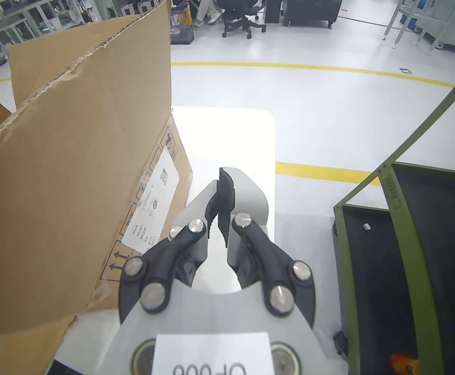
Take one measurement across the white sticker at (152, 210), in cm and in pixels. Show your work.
Actual size ≈ 12.8 cm
Edges: (135, 249), (174, 165)
Size in the image = √((174 − 135)² + (249 − 165)²) = 93 px
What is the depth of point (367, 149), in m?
1.140
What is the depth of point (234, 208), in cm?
10.2
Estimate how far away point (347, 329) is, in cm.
59.4
